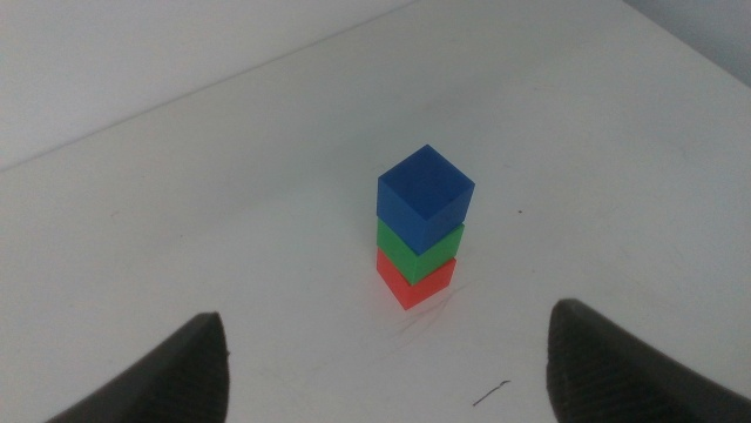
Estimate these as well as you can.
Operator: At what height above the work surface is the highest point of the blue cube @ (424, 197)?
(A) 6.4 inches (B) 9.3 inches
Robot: (A) 6.4 inches
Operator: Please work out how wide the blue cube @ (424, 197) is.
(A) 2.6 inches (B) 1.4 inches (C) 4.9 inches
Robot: (A) 2.6 inches
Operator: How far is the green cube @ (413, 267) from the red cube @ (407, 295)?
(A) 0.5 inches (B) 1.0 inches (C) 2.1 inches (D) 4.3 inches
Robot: (C) 2.1 inches
